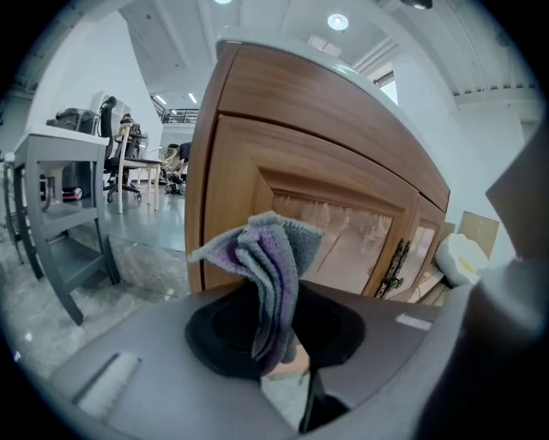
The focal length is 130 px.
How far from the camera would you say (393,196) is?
0.12m

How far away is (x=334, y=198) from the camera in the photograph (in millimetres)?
112

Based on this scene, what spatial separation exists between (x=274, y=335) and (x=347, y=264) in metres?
0.12

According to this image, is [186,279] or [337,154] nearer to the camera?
[337,154]

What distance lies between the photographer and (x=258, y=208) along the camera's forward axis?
9.8 centimetres

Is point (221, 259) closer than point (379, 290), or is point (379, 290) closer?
point (221, 259)

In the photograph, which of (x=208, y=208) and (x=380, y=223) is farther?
(x=380, y=223)

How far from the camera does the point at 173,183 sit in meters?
1.99

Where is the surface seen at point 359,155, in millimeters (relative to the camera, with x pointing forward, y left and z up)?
(102, -80, 58)

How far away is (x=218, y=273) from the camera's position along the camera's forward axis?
0.358 feet

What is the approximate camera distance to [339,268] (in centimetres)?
14.3

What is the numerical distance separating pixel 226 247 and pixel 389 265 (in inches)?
9.12

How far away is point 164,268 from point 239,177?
707 mm

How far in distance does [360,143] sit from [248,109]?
102 millimetres

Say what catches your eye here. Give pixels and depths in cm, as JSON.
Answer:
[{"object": "sink cabinet", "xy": [300, 163], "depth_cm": 9.4}, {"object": "bunched cloth", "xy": [269, 266], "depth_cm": 8.0}]

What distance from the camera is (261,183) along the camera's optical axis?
93mm

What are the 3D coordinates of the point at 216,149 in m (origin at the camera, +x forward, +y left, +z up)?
(0.078, 0.040, 0.047)

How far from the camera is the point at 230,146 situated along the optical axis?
8.0 cm
